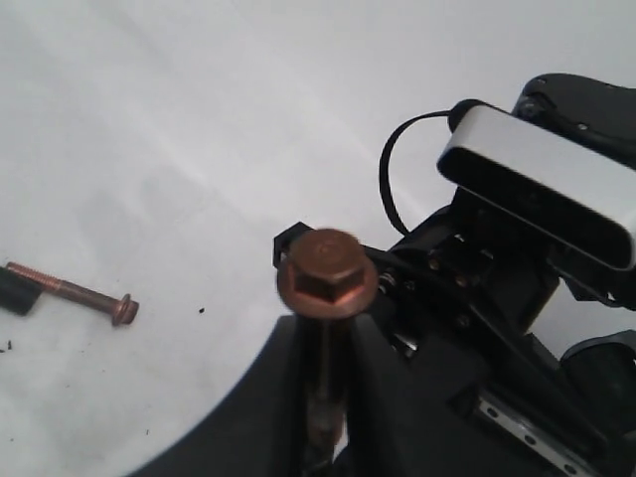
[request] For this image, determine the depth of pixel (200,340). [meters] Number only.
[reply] 0.334
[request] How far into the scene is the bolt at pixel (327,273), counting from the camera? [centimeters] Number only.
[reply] 9.2
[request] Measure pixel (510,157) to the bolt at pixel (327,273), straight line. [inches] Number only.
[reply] 4.2
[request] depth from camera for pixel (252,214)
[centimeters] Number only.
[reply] 46.4
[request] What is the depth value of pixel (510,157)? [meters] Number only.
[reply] 0.171
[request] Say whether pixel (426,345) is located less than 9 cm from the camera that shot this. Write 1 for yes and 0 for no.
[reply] 0
